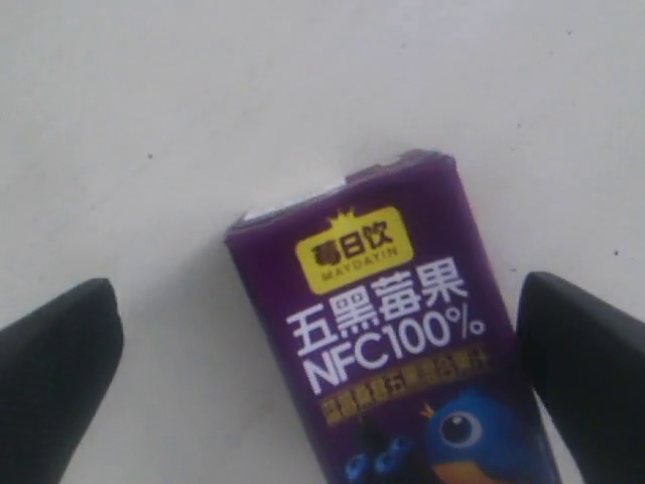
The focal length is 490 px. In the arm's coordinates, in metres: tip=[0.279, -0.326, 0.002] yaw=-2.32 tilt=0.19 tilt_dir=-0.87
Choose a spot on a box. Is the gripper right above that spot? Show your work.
Box: pixel (388, 334)
Where the gripper would land: (327, 351)
Error right in the image: about 0.012 m
Error up in the image: about 0.011 m
Image right, in the arm's axes = (cos(yaw), sin(yaw)) = (cos(-2.32), sin(-2.32)) = (-0.681, -0.732)
Image up, in the arm's axes = (-sin(yaw), cos(yaw)) = (0.732, -0.681)
Move = error right * image right + error up * image up = 0.012 * (-0.681, -0.732) + 0.011 * (0.732, -0.681) = (0.000, -0.016) m
New position = tip + move = (0.279, -0.326) + (0.000, -0.016) = (0.279, -0.342) m
Distance to move = sqrt(0.000^2 + (-0.016)^2) = 0.016 m
Lined up (within 0.02 m)? 0.016 < 0.02, so yes
